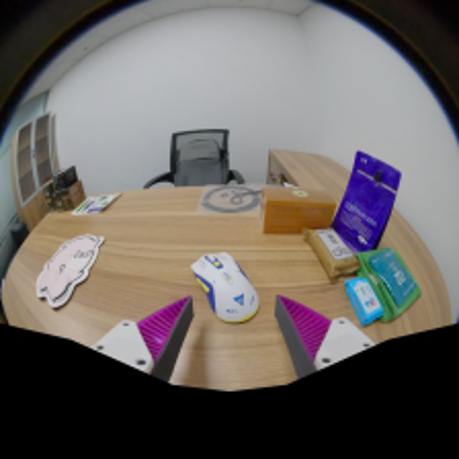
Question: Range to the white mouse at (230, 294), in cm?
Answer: Maybe 21.4 cm.

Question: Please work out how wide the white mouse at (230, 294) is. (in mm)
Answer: I'd estimate 57 mm.

